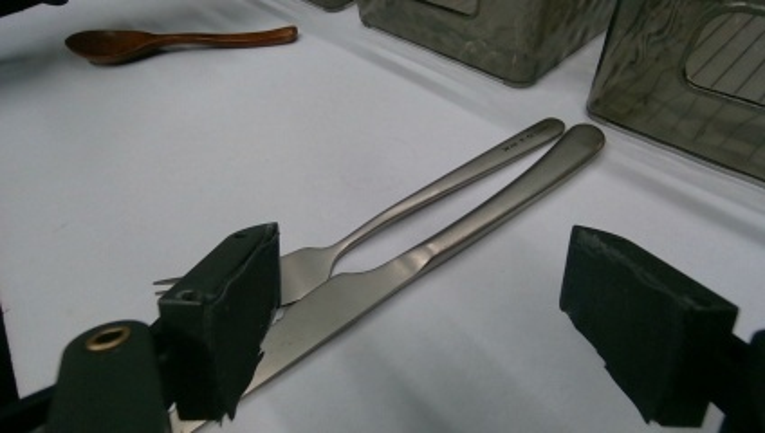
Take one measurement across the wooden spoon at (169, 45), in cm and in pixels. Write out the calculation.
Actual size: about 17.3 cm
Endpoints: (69, 48), (289, 42)
Size in pixels = sqrt((289 - 69)^2 + (48 - 42)^2) = 220 px
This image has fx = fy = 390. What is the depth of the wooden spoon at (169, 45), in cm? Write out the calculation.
Distance = focal length * actual size / size in pixels = 390 * 17.3 / 220 = 30.7 cm
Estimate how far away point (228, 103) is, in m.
0.252
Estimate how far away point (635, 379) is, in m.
0.073
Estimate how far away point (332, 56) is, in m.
0.271
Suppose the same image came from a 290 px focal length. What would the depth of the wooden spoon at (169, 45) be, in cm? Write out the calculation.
Distance = focal length * actual size / size in pixels = 290 * 17.3 / 220 = 22.8 cm
